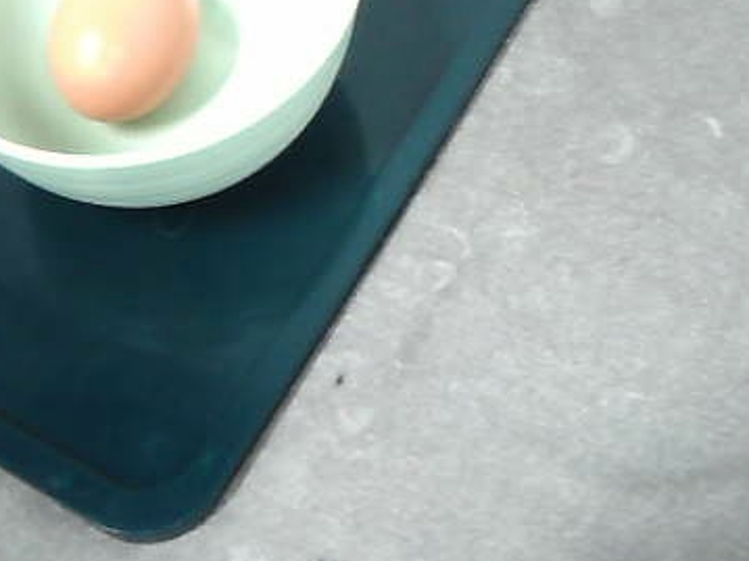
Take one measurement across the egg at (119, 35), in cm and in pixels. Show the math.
Physical size ≈ 4.5 cm
Opposite edges: (51, 35), (199, 35)
Size in the image = 199 − 51 = 148 px
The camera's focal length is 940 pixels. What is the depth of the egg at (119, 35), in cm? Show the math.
Depth = focal length × physical size / size in the image = 940 × 4.5 / 148 = 28.6 cm
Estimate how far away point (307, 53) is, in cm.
29.4
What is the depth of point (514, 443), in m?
0.268
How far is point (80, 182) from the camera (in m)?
0.263
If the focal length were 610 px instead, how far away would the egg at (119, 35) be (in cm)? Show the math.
Depth = focal length × physical size / size in the image = 610 × 4.5 / 148 = 18.5 cm
